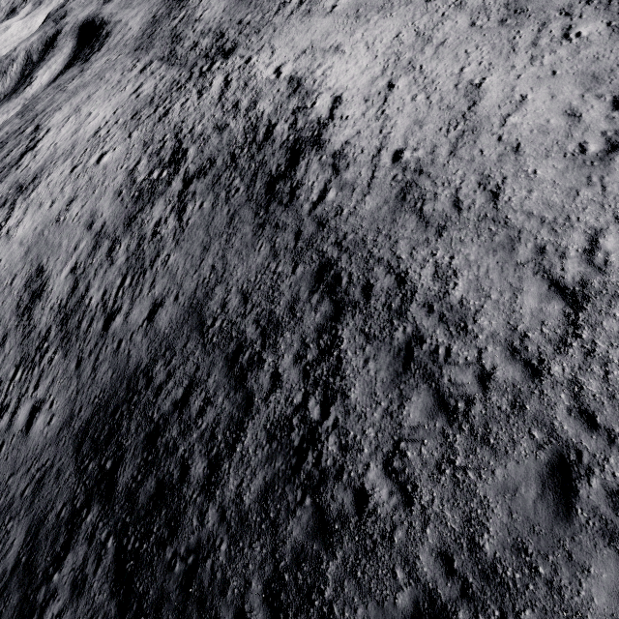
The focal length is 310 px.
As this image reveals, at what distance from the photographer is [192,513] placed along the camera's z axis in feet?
30.2

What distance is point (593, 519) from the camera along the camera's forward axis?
572 cm

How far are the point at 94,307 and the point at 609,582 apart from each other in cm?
2020

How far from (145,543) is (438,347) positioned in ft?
34.7

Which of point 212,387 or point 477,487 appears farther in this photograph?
point 212,387

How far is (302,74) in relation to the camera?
63.6 feet

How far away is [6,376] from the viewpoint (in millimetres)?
16906

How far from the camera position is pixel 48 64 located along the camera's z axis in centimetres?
7444

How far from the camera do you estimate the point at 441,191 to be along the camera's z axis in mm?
10727

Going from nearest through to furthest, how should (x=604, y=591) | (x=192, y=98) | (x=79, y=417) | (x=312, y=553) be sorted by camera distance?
(x=604, y=591)
(x=312, y=553)
(x=79, y=417)
(x=192, y=98)

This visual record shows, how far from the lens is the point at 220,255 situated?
45.3 feet

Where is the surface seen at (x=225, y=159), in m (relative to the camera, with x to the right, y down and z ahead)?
(-4.70, -8.45, 17.39)

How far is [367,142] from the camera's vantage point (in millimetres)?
13562

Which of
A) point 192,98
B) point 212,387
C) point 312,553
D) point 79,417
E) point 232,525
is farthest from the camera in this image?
point 192,98

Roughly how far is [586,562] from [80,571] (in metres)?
14.0

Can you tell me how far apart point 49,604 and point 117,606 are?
130 inches

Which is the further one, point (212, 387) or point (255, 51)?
point (255, 51)

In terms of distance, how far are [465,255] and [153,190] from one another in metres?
18.1

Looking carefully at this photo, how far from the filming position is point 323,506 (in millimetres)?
7688

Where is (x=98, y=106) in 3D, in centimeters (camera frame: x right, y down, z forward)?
(-2191, -2101, 3209)

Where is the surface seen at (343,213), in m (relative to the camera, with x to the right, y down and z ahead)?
(1.33, -3.72, 11.98)

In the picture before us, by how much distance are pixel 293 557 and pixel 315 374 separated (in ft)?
14.7

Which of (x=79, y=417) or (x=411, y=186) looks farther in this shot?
(x=79, y=417)
